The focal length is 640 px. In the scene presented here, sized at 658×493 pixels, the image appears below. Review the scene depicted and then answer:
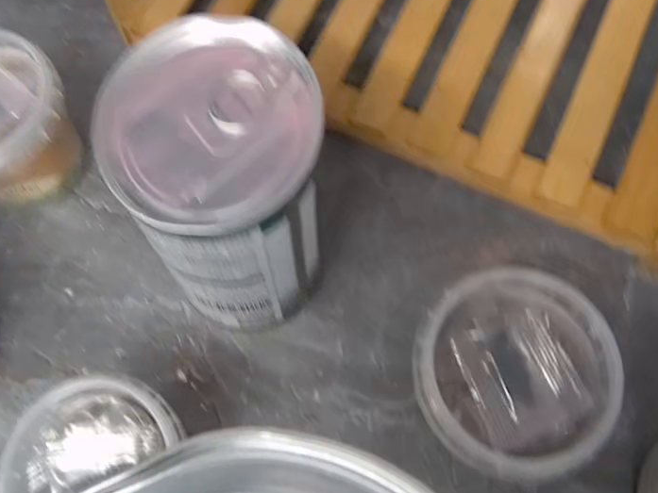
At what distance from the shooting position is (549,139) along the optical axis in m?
0.33

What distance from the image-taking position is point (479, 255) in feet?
1.04

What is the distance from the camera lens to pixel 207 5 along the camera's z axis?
35.3cm

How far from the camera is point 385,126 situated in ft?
1.04

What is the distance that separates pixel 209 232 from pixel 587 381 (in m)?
0.14

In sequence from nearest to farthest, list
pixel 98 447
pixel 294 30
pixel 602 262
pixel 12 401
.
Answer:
pixel 98 447 → pixel 12 401 → pixel 602 262 → pixel 294 30

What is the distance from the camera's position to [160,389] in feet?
0.96

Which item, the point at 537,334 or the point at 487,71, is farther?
the point at 487,71

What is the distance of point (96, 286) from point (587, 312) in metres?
0.22

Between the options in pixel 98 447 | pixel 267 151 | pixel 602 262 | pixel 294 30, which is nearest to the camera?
pixel 267 151

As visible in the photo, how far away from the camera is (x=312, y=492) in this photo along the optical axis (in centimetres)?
8.3

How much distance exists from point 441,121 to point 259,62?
0.13 metres

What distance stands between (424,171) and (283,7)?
0.367 feet

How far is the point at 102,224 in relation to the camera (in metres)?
0.32

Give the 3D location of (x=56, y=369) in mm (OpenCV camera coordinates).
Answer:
(-134, 56, 294)

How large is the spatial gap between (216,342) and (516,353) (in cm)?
13.6

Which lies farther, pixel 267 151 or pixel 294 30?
pixel 294 30

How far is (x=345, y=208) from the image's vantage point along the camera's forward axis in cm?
32.4

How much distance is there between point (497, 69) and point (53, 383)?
265 millimetres

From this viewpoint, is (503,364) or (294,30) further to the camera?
(294,30)

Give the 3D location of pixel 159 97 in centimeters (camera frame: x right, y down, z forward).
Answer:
(-5.8, -4.7, 20.9)

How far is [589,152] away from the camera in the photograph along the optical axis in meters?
0.31

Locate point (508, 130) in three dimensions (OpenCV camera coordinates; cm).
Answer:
(8.3, -5.1, 31.6)
